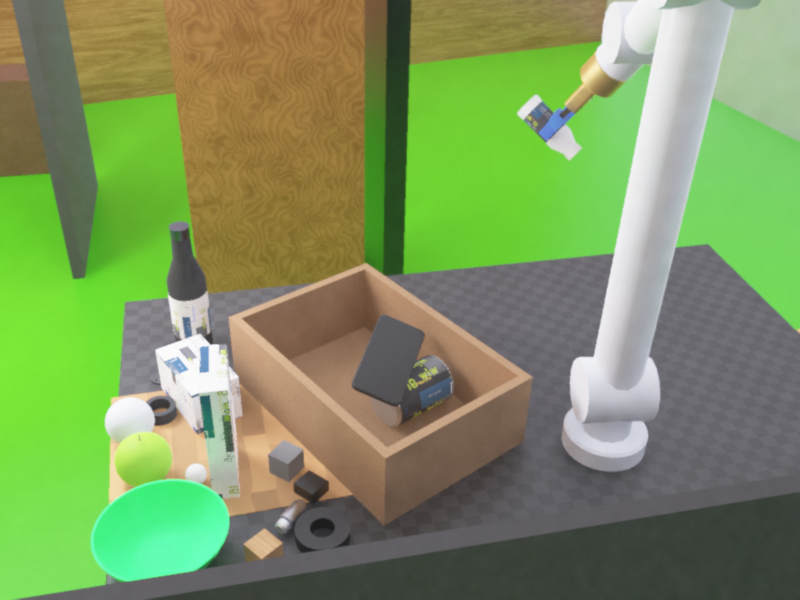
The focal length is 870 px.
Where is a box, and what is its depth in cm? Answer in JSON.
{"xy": [219, 420], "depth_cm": 108.8}
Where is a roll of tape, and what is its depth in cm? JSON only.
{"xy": [163, 403], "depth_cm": 130.8}
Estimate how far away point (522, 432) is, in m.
1.26
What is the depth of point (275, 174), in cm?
243.5
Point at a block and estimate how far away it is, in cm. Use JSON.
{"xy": [311, 486], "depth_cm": 116.0}
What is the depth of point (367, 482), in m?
1.13
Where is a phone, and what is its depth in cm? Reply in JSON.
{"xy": [388, 360], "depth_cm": 127.0}
